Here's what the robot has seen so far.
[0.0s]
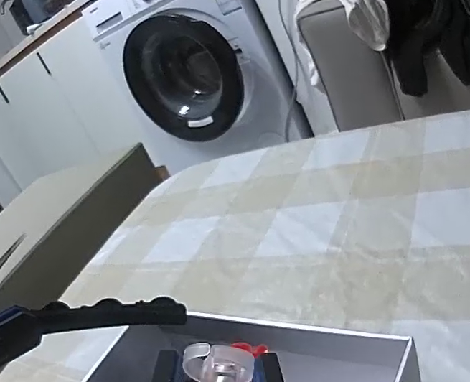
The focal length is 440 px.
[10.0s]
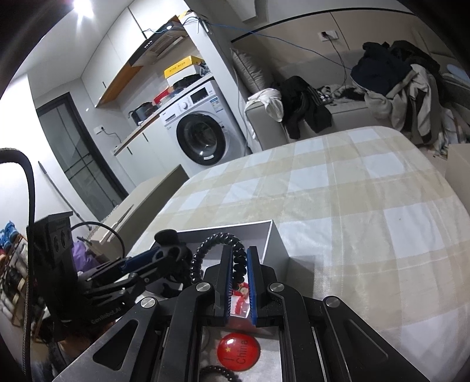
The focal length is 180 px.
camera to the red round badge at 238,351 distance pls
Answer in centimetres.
~12.8 cm
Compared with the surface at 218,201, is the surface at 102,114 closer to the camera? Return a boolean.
false
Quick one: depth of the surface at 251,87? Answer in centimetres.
~114.3 cm
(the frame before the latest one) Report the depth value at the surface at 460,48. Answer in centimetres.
~90.7 cm
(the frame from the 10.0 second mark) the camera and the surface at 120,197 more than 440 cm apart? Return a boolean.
false
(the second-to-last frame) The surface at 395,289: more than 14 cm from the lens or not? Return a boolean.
true
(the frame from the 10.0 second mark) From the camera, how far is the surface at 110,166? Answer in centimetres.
~188.1 cm
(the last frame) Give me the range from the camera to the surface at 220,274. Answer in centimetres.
~8.9 cm
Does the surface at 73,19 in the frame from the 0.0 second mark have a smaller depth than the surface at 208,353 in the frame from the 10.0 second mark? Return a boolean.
false
